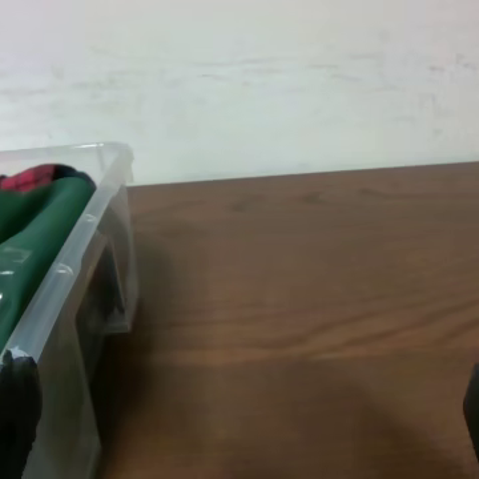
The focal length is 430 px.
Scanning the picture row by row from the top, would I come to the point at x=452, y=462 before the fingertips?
no
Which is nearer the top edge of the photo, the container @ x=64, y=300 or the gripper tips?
the container @ x=64, y=300
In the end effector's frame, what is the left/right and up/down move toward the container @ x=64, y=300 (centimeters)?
8.7 centimeters to the left, 3.7 centimeters down
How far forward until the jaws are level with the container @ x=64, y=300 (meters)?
around 0.096 meters
